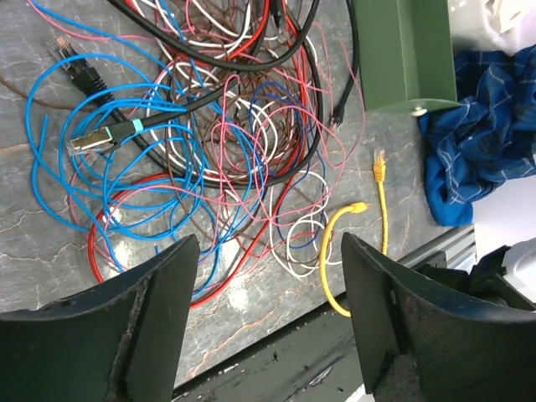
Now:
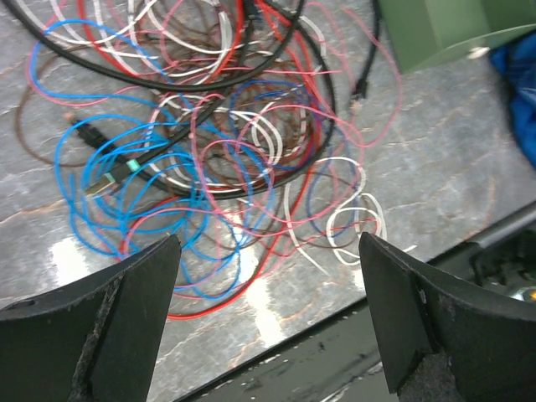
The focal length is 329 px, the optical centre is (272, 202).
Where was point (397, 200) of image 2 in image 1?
[349, 222]
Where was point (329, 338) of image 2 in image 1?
[282, 348]
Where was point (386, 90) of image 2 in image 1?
[353, 121]
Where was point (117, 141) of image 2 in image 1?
[116, 93]
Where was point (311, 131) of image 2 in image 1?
[296, 141]
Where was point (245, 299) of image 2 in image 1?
[215, 300]
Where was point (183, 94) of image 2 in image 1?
[196, 64]
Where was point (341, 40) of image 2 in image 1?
[328, 65]
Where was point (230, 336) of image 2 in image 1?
[195, 341]
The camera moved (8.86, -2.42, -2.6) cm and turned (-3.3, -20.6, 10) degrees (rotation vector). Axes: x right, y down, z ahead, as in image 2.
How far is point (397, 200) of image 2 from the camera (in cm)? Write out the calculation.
In image 1: (349, 222)
Lens distortion: small
Without the rotation = (349, 222) rotated by (3.3, 20.6, -10) degrees = (492, 177)
Disparity in x = 492 − 397 = 95 px
Pixels from centre = 492 − 272 = 220 px
Depth = (focal length × move right − pixels from centre × move ahead) ÷ disparity = (329 × 8.86 − 220 × (-2.6)) ÷ 95 = (2914.94 − (-572)) ÷ 95 = 3486.94 ÷ 95 = 36.7 cm
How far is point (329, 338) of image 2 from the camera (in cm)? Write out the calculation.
In image 1: (282, 348)
Lens distortion: small
Without the rotation = (282, 348) rotated by (3.3, 20.6, -10) degrees = (431, 323)
Disparity in x = 431 − 329 = 102 px
Pixels from centre = 431 − 272 = 159 px
Depth = (focal length × move right − pixels from centre × move ahead) ÷ disparity = (329 × 8.86 − 159 × (-2.6)) ÷ 102 = (2914.94 − (-413.4)) ÷ 102 = 3328.34 ÷ 102 = 32.6 cm
